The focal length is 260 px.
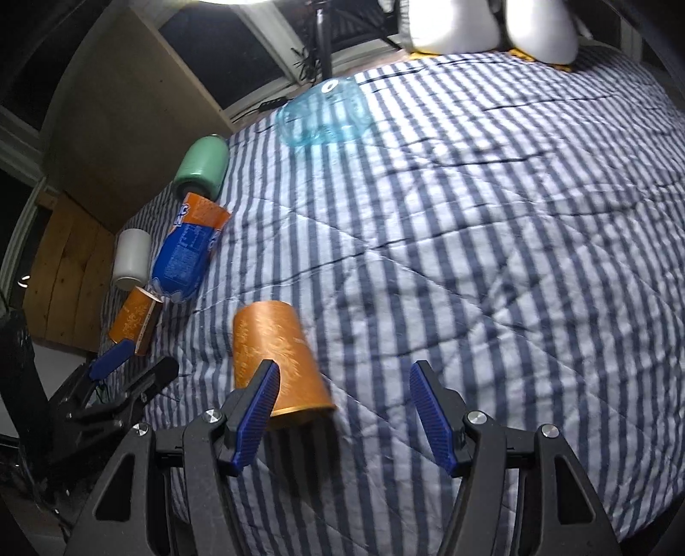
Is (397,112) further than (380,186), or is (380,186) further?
(397,112)

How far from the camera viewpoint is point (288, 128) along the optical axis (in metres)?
0.26

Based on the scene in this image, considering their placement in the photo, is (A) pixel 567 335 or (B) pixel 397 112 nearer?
(A) pixel 567 335

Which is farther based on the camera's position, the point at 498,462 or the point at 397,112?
the point at 397,112

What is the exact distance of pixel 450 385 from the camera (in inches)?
6.47

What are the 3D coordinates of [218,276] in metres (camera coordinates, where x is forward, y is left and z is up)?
(0.282, 0.145, 0.024)

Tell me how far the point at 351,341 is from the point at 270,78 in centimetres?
57.3

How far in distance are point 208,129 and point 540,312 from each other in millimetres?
553

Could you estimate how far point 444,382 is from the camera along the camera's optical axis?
0.547 ft

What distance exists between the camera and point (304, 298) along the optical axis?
22.9cm

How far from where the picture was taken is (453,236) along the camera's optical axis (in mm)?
191

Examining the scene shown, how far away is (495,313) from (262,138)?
391 mm

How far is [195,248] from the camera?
268 mm

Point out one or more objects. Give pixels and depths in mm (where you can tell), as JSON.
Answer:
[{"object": "striped bed", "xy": [471, 222], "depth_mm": 187}, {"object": "orange cup", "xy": [278, 357]}]

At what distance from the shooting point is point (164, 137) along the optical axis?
36.1cm

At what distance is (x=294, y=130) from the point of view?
26.1 cm

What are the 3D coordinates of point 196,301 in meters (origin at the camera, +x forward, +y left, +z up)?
(0.292, 0.182, -0.006)

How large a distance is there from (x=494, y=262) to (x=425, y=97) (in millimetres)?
231
